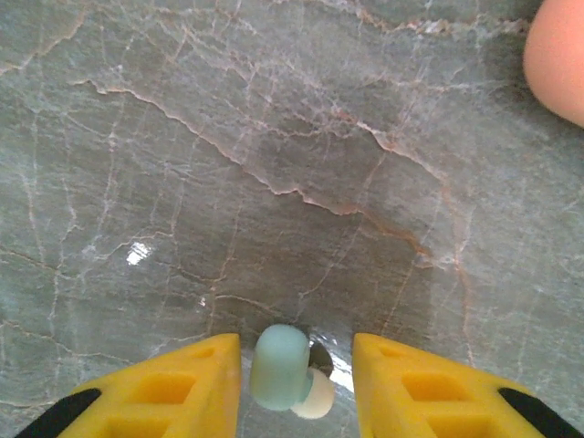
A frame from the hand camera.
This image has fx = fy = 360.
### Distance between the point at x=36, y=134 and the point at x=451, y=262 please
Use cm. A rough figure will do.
~11 cm

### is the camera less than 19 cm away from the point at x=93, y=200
yes

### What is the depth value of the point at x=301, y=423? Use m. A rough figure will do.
~0.10 m

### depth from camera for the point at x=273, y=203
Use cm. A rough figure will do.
~9 cm

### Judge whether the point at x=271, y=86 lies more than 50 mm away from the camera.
yes

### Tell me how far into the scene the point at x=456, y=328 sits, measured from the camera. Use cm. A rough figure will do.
~9 cm

